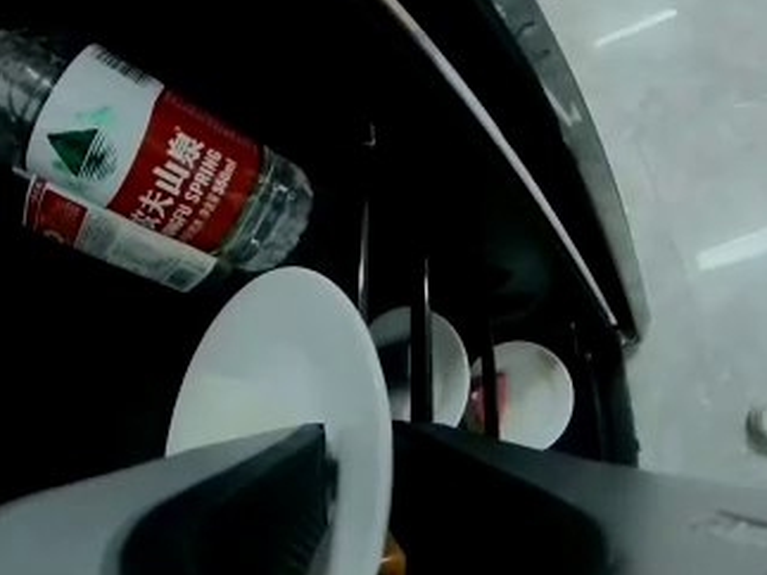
Query: Estimate the red label at (188, 181)'s real width, not how big it looks in the image.
Result: 4.7 cm.
Query: Tell me which of the white plate at (447, 355) and the red label at (188, 181) sits nearer to the lens.
Result: The red label.
